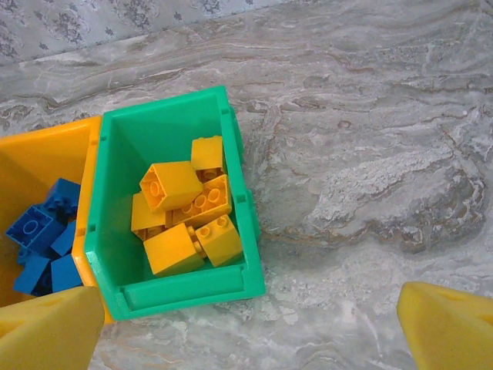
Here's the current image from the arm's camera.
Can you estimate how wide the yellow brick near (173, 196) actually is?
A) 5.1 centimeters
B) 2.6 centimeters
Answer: A) 5.1 centimeters
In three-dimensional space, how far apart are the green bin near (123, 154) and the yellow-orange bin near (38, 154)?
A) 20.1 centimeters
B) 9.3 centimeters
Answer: B) 9.3 centimeters
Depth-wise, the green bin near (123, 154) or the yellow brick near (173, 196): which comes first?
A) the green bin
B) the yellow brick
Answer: B) the yellow brick
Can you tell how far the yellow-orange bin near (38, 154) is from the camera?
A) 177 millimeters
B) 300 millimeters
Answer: B) 300 millimeters
